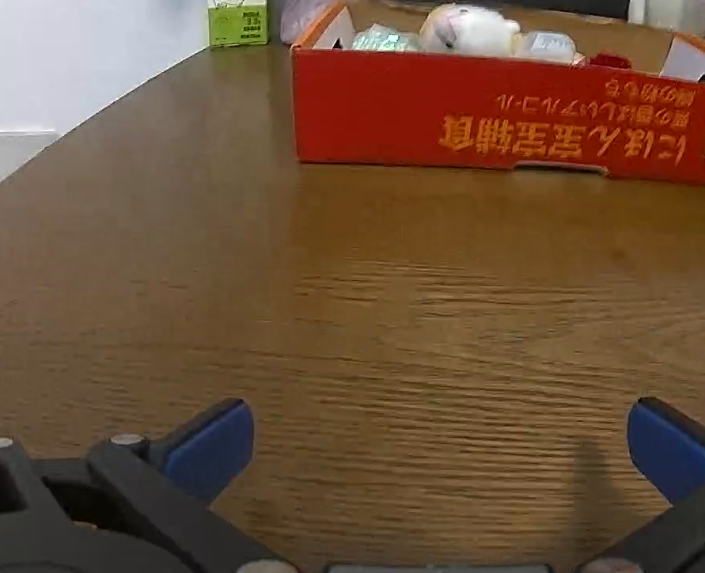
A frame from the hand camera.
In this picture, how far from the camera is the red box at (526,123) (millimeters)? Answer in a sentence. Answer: The range from the camera to the red box at (526,123) is 318 millimeters.
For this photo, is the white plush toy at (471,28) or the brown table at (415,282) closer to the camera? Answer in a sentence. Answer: Of the white plush toy at (471,28) and the brown table at (415,282), the lower depth value goes to the brown table.
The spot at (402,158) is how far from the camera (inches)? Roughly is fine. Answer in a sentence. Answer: The distance between the lens and the spot at (402,158) is 13 inches.
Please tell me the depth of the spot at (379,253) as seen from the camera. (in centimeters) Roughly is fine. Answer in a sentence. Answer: The estimated depth of the spot at (379,253) from the camera is 27 centimeters.
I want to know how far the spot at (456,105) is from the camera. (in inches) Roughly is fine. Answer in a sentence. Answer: The z-distance from the camera to the spot at (456,105) is 12 inches.
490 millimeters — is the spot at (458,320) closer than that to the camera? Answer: yes
